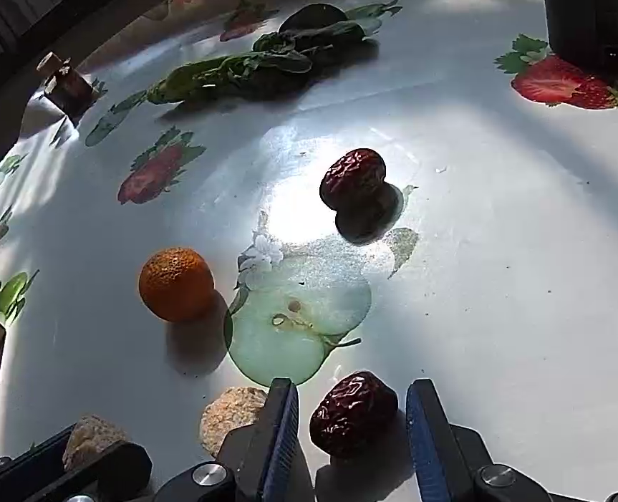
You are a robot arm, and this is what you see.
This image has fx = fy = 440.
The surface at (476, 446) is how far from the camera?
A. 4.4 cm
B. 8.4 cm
B
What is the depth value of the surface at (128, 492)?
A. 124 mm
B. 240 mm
A
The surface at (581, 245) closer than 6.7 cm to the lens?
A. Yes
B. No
B
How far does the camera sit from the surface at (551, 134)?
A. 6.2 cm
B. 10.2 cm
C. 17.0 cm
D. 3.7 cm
C
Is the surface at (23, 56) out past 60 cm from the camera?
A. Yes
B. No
A
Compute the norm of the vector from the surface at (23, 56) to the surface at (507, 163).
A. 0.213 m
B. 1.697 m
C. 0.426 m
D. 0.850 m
B
